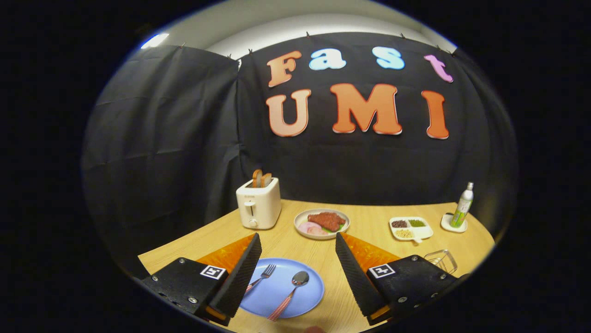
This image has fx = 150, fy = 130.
How far does the camera sit from the spot at x=290, y=244?
40.0 cm.

What is the depth value of the table at x=323, y=254?
34.5 cm.

How far back from the lens is the spot at x=249, y=94?
82.1 cm.

Quick one: the spot at x=376, y=226 or the spot at x=210, y=82, which is farther out from the camera?
The spot at x=210, y=82.

Which is the closer of the two, the spot at x=212, y=200 or the spot at x=292, y=75?
The spot at x=292, y=75.

What's the range from the camera to the spot at x=213, y=87?
68.4 cm.

